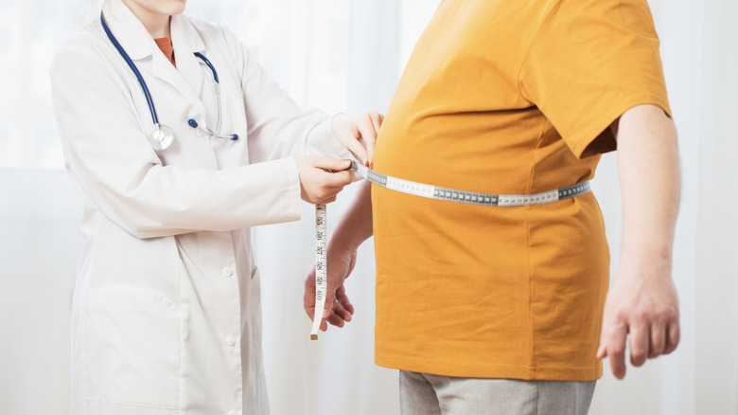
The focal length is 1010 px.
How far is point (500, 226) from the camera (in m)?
1.627
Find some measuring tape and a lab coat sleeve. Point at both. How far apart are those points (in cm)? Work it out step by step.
Measuring tape: pixel (428, 194), depth ≈ 166.1 cm
Lab coat sleeve: pixel (142, 171), depth ≈ 189.8 cm
Offset across the image ≈ 52.5 cm
Depth offset = 189.8 - 166.1 = 23.7 cm
Total distance = sqrt(offset across the image^2 + depth offset^2) = sqrt(52.5^2 + 23.7^2) = 57.6 cm
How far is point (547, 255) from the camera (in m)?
1.607
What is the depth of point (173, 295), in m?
1.955
